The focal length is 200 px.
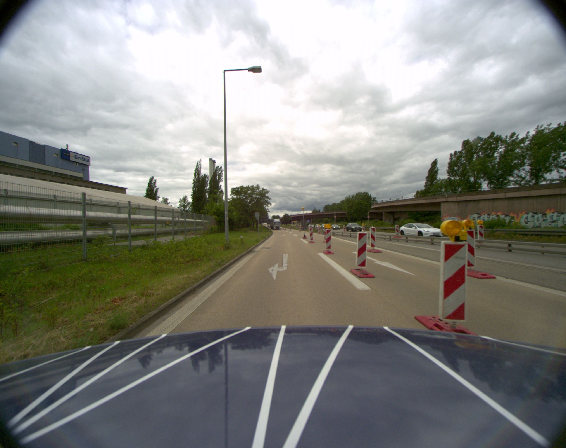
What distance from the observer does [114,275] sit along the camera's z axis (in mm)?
6315

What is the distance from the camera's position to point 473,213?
30.2 meters

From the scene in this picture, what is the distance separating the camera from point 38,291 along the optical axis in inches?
184

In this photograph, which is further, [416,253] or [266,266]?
[416,253]

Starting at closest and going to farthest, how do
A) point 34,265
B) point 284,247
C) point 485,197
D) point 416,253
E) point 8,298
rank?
1. point 8,298
2. point 34,265
3. point 416,253
4. point 284,247
5. point 485,197

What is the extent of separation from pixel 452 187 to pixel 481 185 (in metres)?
10.7

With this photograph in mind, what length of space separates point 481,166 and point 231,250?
177 feet

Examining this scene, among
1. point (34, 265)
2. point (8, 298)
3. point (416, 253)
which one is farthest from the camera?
point (416, 253)

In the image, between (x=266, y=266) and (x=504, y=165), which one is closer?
(x=266, y=266)

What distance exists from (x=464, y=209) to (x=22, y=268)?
44.7m

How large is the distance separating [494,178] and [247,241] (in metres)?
55.1

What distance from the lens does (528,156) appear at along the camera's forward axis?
3375 cm

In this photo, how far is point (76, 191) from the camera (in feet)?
101

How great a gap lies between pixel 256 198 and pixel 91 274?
36810mm

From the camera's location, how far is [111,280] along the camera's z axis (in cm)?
592

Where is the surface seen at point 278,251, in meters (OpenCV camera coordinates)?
(-0.35, 1.60, 12.89)

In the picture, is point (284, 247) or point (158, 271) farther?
point (284, 247)

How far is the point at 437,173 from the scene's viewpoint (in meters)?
65.2

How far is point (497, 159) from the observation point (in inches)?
1585

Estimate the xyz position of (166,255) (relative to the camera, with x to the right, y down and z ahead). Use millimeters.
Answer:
(-5144, 1264, 8716)

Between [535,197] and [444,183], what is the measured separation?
133ft

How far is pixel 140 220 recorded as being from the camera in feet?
35.2

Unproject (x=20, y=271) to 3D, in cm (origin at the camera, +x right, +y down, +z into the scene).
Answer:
(-734, 126, 553)
